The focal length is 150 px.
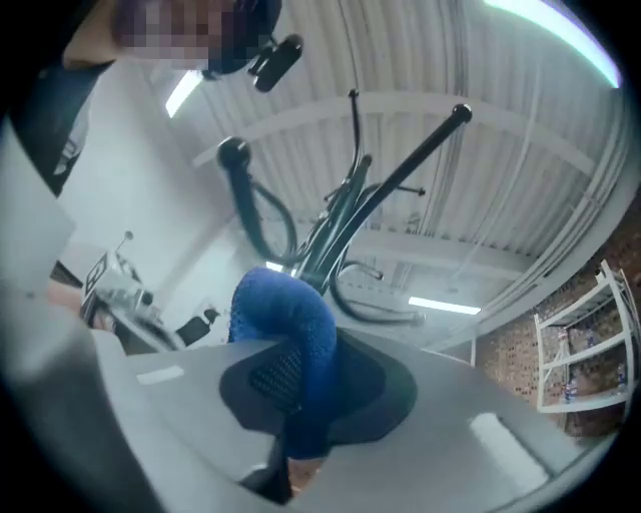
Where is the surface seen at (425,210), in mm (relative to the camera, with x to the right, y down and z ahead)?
(1203, -511, 1567)

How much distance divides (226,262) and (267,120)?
2.908 m

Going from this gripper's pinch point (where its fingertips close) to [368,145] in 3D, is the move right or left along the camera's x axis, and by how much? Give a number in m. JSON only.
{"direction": "right", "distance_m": 0.449}

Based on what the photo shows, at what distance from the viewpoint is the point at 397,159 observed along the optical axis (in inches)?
50.50

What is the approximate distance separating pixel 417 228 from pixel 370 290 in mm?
2118

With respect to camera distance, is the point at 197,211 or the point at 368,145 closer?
the point at 368,145

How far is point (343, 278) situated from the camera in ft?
11.722

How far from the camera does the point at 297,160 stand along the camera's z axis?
5.617 feet

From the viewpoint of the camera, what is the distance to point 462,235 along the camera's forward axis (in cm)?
154.9

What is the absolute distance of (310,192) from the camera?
204.6 centimetres

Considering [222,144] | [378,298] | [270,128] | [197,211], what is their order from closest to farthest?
[222,144] → [270,128] → [197,211] → [378,298]

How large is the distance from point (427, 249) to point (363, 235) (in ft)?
2.854

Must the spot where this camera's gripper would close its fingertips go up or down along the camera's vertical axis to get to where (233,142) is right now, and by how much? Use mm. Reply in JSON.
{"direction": "up", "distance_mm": 119}

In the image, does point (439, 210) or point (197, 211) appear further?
point (197, 211)

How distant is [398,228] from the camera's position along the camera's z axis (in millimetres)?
1935

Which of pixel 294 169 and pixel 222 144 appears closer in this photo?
pixel 222 144

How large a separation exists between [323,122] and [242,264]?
334.8 centimetres

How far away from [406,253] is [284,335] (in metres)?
1.973

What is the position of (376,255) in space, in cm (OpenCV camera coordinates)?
(72.0, 2.7, 201.7)

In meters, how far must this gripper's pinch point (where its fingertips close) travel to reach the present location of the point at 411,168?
0.167

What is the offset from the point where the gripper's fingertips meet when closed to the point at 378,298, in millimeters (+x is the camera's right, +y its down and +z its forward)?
(1307, 1000, 3323)

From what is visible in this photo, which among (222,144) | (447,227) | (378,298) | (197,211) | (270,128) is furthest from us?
(378,298)

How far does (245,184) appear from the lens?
0.084m

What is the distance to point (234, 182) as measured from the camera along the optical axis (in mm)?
81

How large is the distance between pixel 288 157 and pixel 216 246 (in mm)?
2330

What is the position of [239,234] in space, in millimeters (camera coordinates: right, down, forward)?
(-1919, -437, 3206)

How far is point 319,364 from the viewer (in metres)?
0.085
